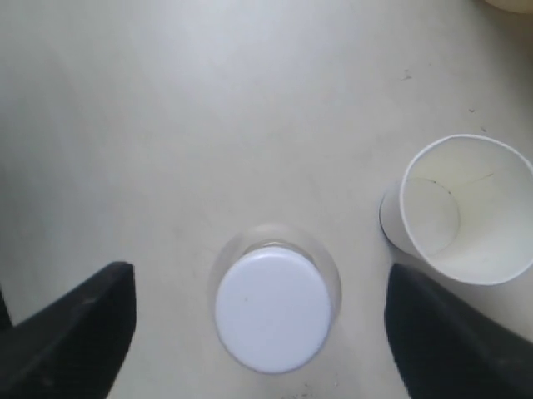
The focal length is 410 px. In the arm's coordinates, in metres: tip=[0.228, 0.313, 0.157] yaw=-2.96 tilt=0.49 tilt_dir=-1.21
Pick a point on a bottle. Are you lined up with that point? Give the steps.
Bottle: at (270, 310)
Going straight down, the gripper lands at: (266, 284)
Offset right in the image: about 0.002 m
Offset up in the image: about -0.008 m
Image right, in the arm's axes = (cos(yaw), sin(yaw)) = (cos(-2.96), sin(-2.96)) = (-0.984, -0.181)
Image up, in the arm's axes = (-sin(yaw), cos(yaw)) = (0.181, -0.984)
Move = offset right * image right + offset up * image up = 0.002 * (-0.984, -0.181) + (-0.008) * (0.181, -0.984) = (-0.003, 0.008) m
Goal = tip + move = (0.228, 0.313) + (-0.003, 0.008) = (0.225, 0.321) m
Distance to move = sqrt((-0.003)^2 + 0.008^2) = 0.009 m
Lined up (within 0.02 m)? 0.009 < 0.02, so yes
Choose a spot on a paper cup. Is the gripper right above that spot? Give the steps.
Paper cup: at (457, 212)
Going straight down, the gripper lands at: (266, 284)
Offset right in the image: about 0.120 m
Offset up in the image: about 0.034 m
Image right, in the arm's axes = (cos(yaw), sin(yaw)) = (cos(-2.96), sin(-2.96)) = (-0.984, -0.181)
Image up, in the arm's axes = (-sin(yaw), cos(yaw)) = (0.181, -0.984)
Move = offset right * image right + offset up * image up = 0.120 * (-0.984, -0.181) + 0.034 * (0.181, -0.984) = (-0.112, -0.055) m
Goal = tip + move = (0.228, 0.313) + (-0.112, -0.055) = (0.116, 0.258) m
Distance to move = sqrt((-0.112)^2 + (-0.055)^2) = 0.125 m
Lined up (within 0.02 m)? 0.125 >= 0.02, so no
